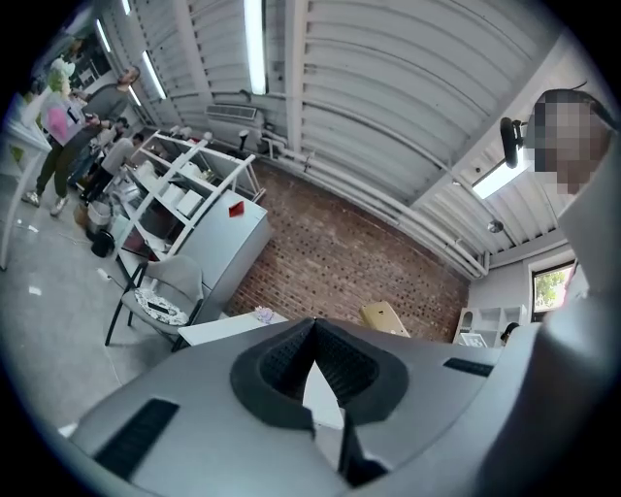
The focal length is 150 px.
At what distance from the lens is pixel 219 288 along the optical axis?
4.058ft

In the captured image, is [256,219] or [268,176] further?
[268,176]

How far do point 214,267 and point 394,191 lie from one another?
8.431ft

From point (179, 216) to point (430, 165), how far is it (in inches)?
115.27

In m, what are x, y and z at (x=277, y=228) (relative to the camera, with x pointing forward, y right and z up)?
(2.014, -0.500, 0.264)

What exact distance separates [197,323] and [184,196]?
4.544 ft

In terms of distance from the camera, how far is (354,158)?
1.941m

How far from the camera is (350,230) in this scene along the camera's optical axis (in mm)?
2111

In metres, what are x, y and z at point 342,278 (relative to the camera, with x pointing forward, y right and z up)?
(1.891, 0.387, -0.407)

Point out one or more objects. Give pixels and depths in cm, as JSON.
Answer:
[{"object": "calculator", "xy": [383, 317], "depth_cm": 29.1}]

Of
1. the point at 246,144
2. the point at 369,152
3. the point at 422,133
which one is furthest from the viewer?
the point at 246,144

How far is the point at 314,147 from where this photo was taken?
209.5 centimetres

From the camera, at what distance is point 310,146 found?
83.12 inches

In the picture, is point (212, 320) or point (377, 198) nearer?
point (212, 320)

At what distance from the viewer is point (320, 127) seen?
5.705 feet

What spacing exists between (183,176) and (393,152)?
8.999ft

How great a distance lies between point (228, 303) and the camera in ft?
5.412

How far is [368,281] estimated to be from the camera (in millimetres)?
1909
